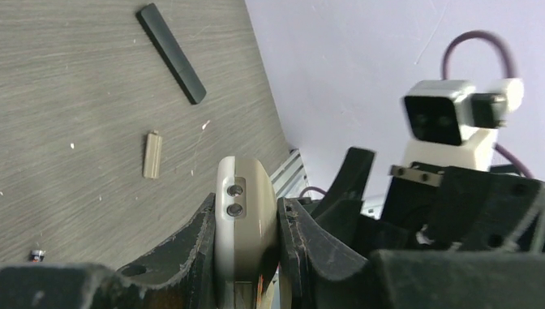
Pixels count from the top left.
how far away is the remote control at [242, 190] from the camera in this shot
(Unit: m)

0.117 m

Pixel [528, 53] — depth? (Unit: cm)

64.9 cm

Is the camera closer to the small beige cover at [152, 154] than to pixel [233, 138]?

yes

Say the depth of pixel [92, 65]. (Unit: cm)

38.7 cm

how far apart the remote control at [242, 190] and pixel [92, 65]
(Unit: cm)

35.1 cm

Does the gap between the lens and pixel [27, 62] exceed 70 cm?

no

